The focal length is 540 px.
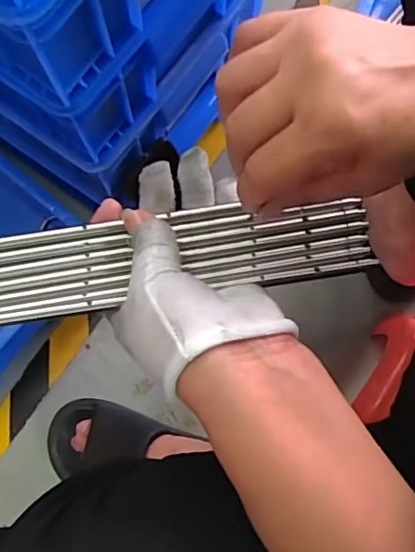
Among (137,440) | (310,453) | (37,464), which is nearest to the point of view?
(310,453)

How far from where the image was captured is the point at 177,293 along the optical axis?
258mm

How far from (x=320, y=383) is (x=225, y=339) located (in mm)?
52

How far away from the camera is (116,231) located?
1.015ft

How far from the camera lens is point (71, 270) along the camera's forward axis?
303 mm

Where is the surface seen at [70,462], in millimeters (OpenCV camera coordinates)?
(-150, 206, 587)

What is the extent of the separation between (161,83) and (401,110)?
345mm

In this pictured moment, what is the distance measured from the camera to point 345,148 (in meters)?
0.233

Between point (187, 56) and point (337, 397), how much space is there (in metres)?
0.404

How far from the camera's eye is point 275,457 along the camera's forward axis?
9.24 inches

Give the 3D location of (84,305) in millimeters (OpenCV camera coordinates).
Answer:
(-66, 16, 290)

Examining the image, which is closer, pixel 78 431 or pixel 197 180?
pixel 197 180

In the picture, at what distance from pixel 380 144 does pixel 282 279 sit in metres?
0.098

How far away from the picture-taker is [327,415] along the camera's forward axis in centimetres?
24.8

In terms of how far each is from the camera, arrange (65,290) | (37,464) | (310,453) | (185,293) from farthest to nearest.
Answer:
(37,464) → (65,290) → (185,293) → (310,453)

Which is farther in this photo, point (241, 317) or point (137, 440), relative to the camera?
point (137, 440)

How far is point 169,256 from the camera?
280mm

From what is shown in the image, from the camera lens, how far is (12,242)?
302 mm

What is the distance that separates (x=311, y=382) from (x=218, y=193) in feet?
0.432

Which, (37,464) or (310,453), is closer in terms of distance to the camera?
(310,453)

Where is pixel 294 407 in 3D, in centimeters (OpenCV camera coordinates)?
(3.9, 6.0, 24.2)

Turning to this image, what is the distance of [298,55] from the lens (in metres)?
0.240

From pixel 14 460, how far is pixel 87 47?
48.2 cm
